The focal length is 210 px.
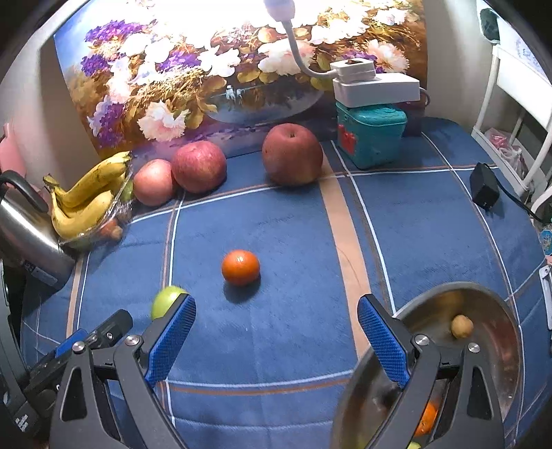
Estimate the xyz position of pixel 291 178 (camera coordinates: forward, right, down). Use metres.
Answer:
(0.240, 0.019, -0.069)

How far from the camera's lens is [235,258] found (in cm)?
18.8

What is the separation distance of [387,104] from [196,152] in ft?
0.834

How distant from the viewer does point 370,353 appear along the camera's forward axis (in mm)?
130

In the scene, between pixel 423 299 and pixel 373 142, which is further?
pixel 373 142

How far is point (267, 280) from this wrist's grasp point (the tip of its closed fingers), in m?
0.077

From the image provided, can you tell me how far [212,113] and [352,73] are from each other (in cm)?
19.6

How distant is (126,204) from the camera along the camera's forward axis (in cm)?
25.9

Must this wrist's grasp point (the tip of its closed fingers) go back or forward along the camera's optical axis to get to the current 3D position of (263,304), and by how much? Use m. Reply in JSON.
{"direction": "forward", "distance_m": 0.065}

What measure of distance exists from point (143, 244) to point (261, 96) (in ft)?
0.860

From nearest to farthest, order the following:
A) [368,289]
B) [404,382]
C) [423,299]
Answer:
1. [404,382]
2. [423,299]
3. [368,289]

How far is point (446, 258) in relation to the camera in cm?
18.1

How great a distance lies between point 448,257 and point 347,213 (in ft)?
0.441

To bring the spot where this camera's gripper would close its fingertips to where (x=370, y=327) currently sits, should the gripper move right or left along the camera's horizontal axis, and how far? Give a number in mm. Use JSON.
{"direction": "right", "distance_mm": 48}

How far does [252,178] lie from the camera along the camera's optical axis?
0.917 ft

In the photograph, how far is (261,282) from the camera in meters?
0.205

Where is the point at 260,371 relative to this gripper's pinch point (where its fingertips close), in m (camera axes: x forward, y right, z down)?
(0.033, -0.014, 0.083)

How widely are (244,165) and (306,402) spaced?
0.304 meters

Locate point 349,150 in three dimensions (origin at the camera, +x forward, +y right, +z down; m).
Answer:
(0.261, 0.103, -0.120)

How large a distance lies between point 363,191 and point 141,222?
31.5cm

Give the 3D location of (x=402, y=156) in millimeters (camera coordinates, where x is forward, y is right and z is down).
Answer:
(266, 196, -124)

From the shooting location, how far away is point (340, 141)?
27.7 centimetres

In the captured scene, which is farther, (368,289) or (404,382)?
(368,289)

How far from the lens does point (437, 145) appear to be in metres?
0.273

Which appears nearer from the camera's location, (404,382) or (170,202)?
(404,382)

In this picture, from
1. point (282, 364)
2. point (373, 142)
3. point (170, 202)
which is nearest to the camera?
point (282, 364)

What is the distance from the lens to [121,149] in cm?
26.6
